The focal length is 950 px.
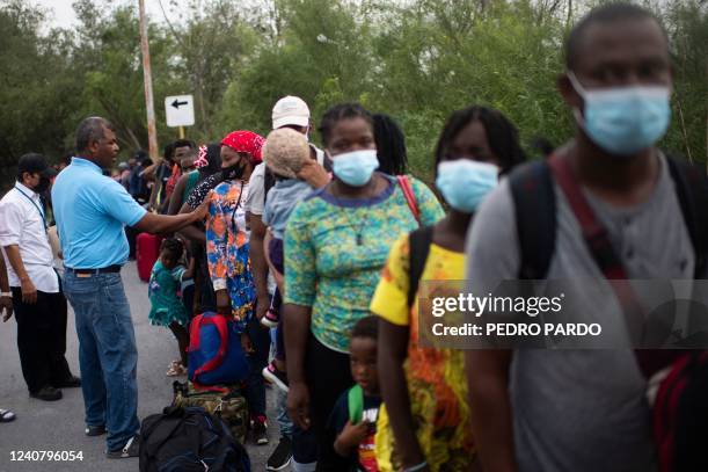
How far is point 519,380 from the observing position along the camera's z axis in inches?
87.0

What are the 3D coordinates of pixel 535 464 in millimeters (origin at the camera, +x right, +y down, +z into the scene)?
(423, 531, 2207)

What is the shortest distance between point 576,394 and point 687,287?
0.37 m

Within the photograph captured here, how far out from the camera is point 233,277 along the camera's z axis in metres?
6.29

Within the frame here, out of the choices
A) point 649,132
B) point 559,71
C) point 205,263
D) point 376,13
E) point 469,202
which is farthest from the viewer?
point 376,13

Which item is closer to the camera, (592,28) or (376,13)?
(592,28)

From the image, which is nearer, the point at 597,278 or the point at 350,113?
the point at 597,278

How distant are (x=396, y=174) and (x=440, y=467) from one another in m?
1.79

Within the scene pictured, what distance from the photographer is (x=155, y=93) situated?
32.7m

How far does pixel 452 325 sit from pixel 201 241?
428 cm

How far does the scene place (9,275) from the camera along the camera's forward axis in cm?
810

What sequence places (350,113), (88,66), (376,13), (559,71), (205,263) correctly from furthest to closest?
(88,66)
(376,13)
(559,71)
(205,263)
(350,113)

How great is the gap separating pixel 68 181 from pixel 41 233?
6.82 feet

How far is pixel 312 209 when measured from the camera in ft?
12.2

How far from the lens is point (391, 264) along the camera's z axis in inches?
113

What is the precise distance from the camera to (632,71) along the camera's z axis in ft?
6.64

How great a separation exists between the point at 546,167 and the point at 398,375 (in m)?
1.02

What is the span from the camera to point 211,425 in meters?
5.57

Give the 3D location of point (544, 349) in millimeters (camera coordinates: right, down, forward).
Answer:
(439, 262, 2193)

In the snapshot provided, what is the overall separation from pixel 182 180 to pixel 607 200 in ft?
19.8

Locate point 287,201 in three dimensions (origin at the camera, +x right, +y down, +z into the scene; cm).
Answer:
(-33, -17, 471)

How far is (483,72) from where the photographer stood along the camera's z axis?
10.7 m

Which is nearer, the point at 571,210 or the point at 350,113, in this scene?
the point at 571,210
